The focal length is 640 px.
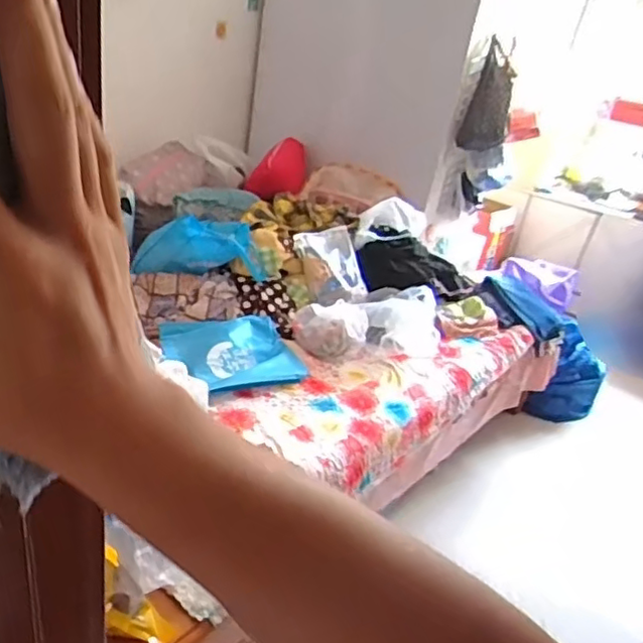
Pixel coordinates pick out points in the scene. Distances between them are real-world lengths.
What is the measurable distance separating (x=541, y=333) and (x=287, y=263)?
0.97 metres

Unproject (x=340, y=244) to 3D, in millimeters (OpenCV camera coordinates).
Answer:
(40, -263, 2342)

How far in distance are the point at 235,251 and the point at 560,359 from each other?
141.3 centimetres

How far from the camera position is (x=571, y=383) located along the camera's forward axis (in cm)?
280.5

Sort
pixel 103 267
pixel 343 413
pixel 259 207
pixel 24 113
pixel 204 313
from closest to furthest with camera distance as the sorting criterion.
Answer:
pixel 24 113 → pixel 103 267 → pixel 343 413 → pixel 204 313 → pixel 259 207

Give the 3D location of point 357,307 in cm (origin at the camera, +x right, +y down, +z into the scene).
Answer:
(9.3, -3.9, 215.4)

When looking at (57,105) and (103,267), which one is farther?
(103,267)

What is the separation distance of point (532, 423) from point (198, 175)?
170.2 cm

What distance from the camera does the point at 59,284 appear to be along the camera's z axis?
0.20 meters

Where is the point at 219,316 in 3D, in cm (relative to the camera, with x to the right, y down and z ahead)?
(-35.1, -1.4, 211.6)

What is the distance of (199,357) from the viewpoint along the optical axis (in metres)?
1.92

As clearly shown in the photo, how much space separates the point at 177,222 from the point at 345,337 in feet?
2.18

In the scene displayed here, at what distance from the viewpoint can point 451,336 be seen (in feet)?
7.58

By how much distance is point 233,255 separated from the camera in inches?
83.96

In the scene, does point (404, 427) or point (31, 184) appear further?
point (404, 427)

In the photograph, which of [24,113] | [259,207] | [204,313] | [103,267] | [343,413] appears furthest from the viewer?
[259,207]

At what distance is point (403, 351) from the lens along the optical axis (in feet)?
7.00

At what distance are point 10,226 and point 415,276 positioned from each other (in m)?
2.24

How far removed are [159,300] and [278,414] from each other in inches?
22.83

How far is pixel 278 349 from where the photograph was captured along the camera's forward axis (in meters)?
2.07

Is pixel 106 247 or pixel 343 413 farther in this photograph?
pixel 343 413

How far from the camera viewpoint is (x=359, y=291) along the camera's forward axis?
7.622ft

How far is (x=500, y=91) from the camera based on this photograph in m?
2.78
